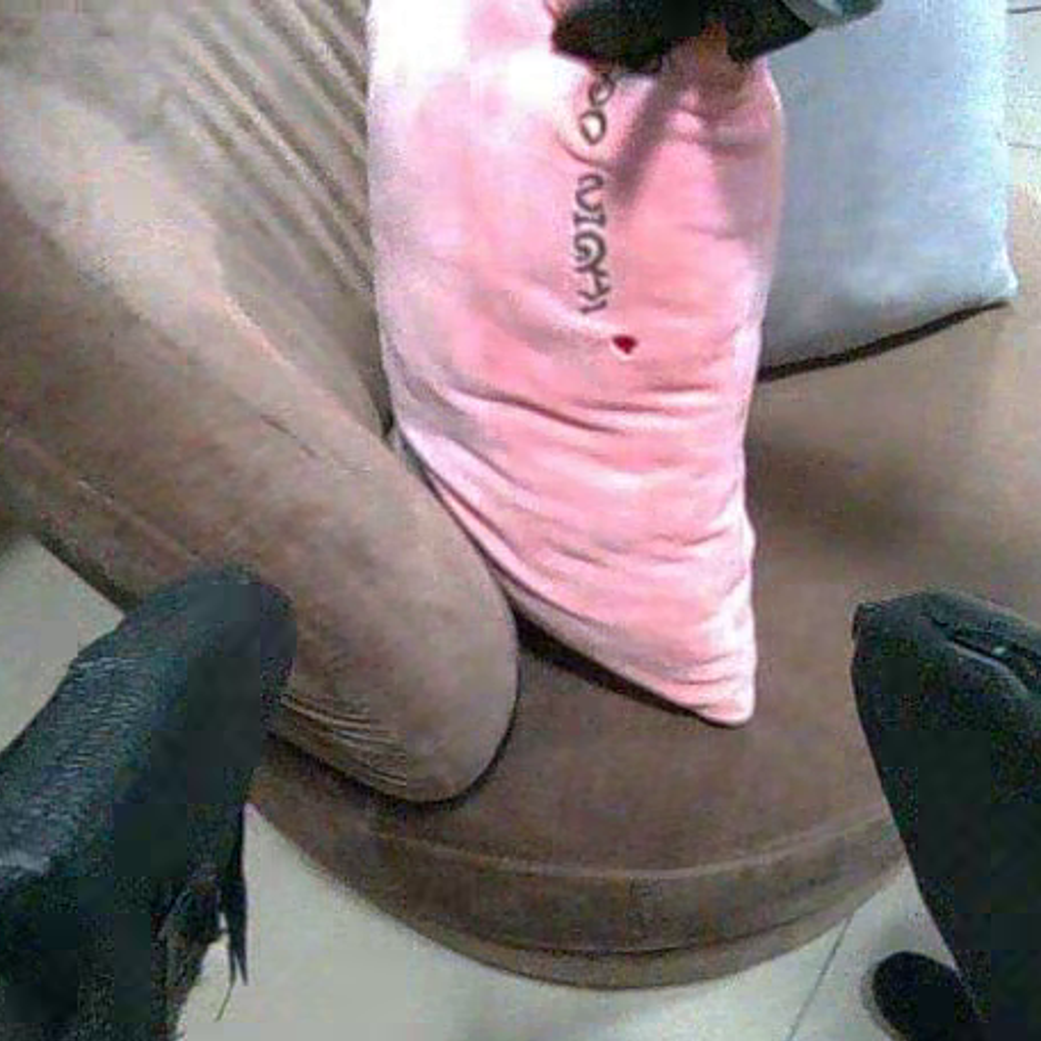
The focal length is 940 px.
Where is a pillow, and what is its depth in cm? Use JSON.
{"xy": [583, 368], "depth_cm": 40.5}
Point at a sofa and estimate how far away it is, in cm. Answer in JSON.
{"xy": [94, 368], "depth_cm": 37.5}
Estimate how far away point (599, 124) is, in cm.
34.9
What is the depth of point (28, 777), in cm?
6.2
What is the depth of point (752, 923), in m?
0.530
